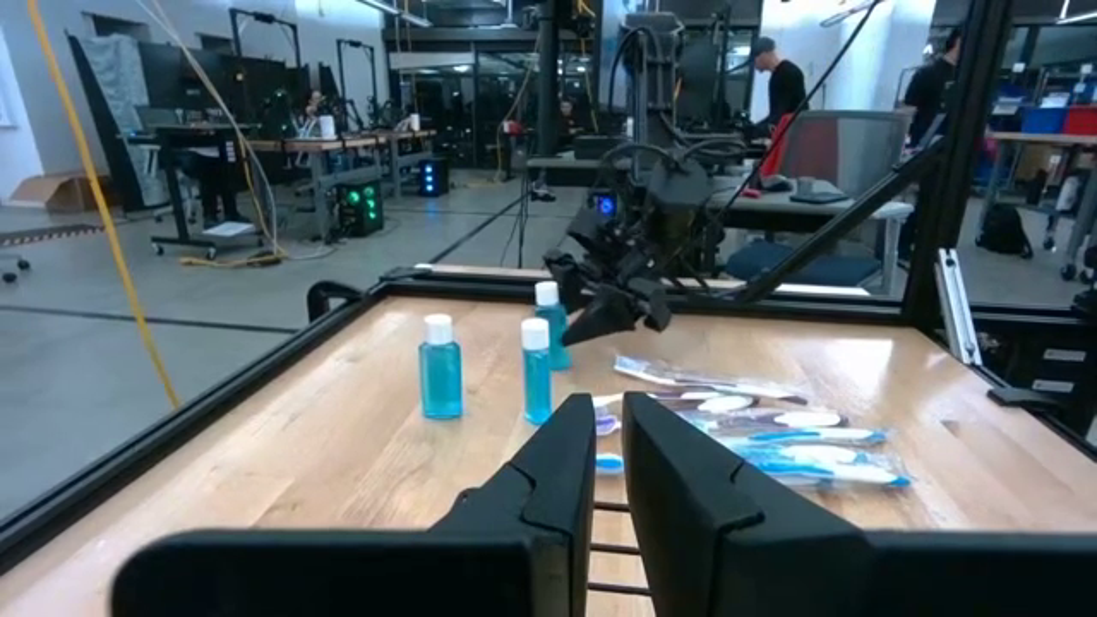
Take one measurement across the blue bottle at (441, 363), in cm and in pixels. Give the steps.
Physical span ≈ 9.3 cm
Opposite edges: (441, 314), (441, 419)
Span in pixels = 419 − 314 = 105 px
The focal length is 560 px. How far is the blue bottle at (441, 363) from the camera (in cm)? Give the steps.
Distance = focal length × physical span / span in pixels = 560 × 9.3 / 105 = 49.6 cm
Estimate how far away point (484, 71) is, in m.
5.497
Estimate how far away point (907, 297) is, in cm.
71.3
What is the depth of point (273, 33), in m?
4.841
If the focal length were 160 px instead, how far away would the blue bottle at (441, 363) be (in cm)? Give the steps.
Distance = focal length × physical span / span in pixels = 160 × 9.3 / 105 = 14.2 cm
